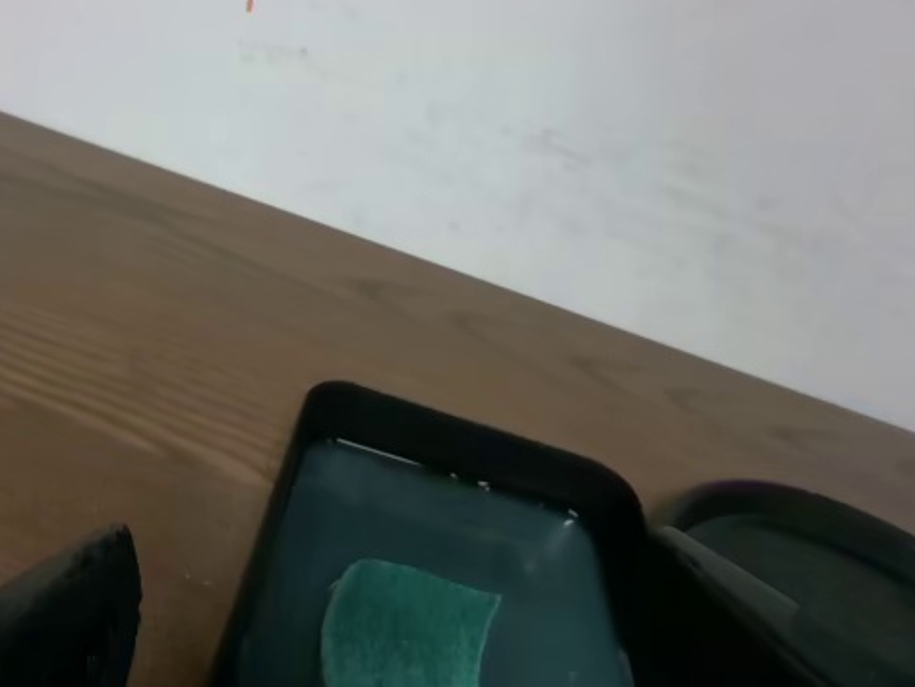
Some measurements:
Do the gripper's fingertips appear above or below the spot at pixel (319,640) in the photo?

Above.

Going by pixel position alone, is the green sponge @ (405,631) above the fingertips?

No.

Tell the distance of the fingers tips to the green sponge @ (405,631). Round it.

17cm.

